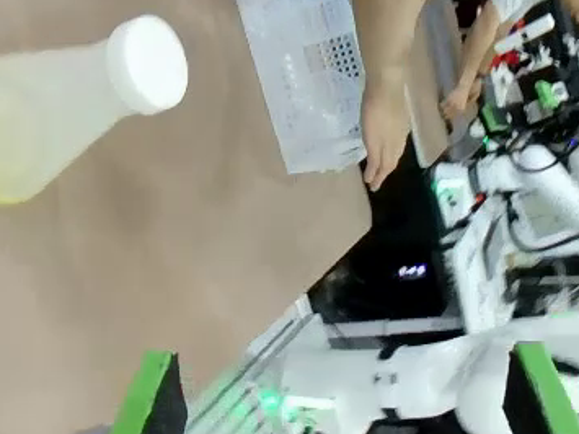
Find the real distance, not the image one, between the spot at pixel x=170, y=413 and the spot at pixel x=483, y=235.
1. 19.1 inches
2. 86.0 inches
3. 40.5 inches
2

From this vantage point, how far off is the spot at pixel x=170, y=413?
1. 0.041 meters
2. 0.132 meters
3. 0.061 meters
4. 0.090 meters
2

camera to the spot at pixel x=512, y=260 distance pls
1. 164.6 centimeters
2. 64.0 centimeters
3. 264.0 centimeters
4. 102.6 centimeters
3

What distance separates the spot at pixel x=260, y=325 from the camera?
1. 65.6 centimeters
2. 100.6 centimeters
1

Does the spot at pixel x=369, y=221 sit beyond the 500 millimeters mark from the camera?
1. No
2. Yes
2

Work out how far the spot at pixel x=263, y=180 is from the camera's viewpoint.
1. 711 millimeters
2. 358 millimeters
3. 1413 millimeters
1

